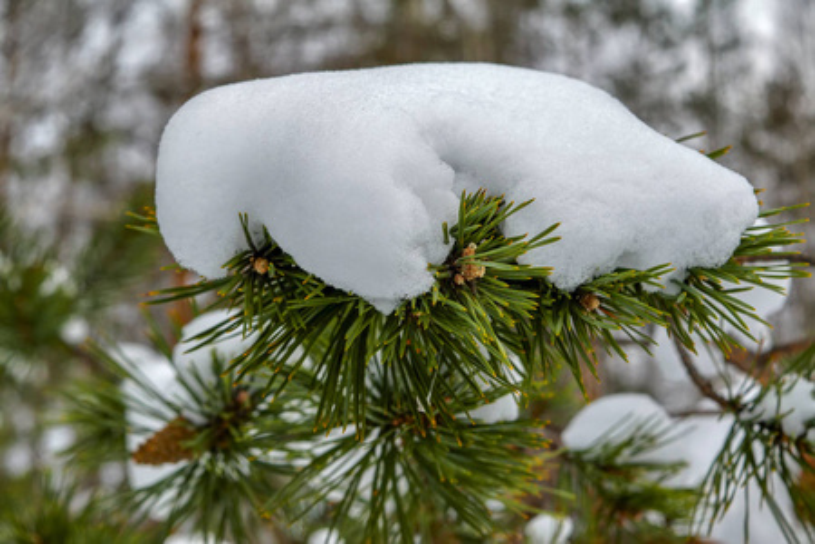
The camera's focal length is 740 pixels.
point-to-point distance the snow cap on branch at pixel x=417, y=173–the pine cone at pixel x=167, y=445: 10 in
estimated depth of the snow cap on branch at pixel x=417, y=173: 12 in
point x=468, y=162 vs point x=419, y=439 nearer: Point x=468, y=162
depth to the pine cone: 17 in
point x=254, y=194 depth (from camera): 12 in
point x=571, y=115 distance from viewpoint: 13 in
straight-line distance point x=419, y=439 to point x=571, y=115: 7 in
